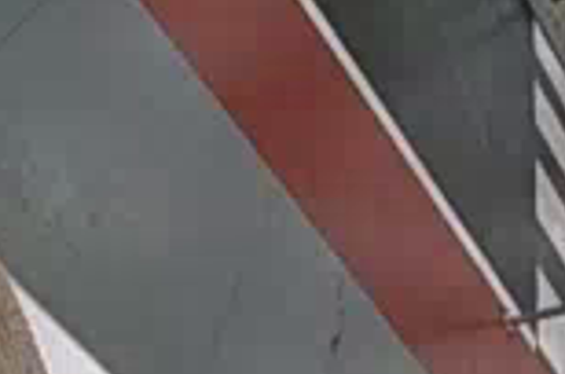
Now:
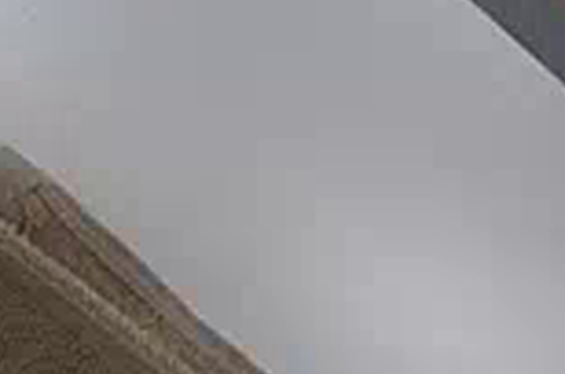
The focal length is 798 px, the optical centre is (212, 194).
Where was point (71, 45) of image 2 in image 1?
out of view
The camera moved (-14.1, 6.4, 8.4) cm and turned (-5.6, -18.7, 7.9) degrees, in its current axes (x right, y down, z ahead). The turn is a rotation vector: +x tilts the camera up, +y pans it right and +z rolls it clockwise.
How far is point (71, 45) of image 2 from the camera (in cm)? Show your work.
In image 1: out of view, so can't triangulate
Depth ≈ 28.3 cm
